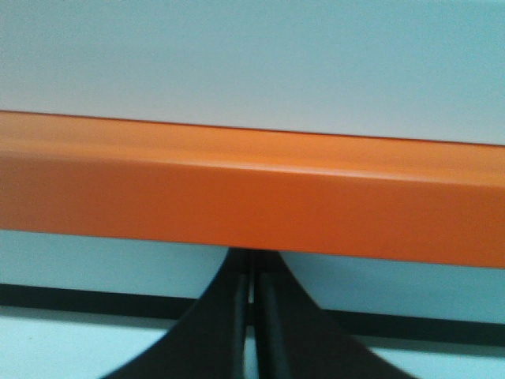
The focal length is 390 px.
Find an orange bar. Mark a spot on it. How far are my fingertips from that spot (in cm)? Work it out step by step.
Where the fingertips would meet: pixel (254, 274), depth ~ 12.0 cm
Orange bar: pixel (358, 197), depth ~ 7.8 cm
Forward = object depth - fingertip depth = 7.8 - 12.0 = -4.2 cm
Right of the fingertips ~ 2.1 cm
Down from the fingertips ~ -2.6 cm
Distance = sqrt(forward**2 + right**2 + down**2) = sqrt((-4.2)**2 + 2.1**2 + (-2.6)**2) = 5.4 cm
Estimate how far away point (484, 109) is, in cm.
8.6
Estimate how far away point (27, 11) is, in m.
0.090
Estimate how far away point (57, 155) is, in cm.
8.2
